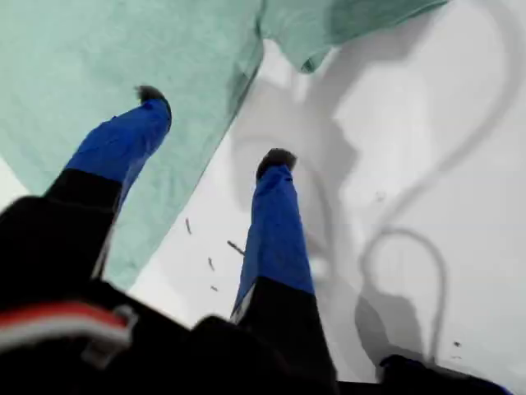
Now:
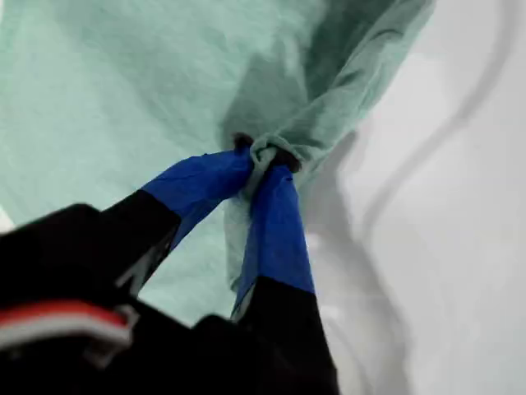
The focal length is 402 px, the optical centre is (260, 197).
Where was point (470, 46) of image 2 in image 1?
out of view
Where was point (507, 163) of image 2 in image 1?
out of view
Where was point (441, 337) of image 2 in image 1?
[375, 129]
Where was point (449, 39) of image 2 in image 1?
out of view
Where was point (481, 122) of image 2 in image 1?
out of view
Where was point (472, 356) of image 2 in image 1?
[410, 141]
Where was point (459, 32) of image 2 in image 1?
out of view
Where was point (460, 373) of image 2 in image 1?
[402, 166]
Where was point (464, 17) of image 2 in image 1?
out of view
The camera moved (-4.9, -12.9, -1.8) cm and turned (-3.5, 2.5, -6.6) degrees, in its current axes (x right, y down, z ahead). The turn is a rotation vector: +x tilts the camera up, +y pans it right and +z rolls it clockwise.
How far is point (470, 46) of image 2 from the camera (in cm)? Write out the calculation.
Match in image 1: out of view, so can't triangulate
Depth ≈ 18.7 cm
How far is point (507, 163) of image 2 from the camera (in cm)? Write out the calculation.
Match in image 1: out of view, so can't triangulate
Depth ≈ 20.0 cm
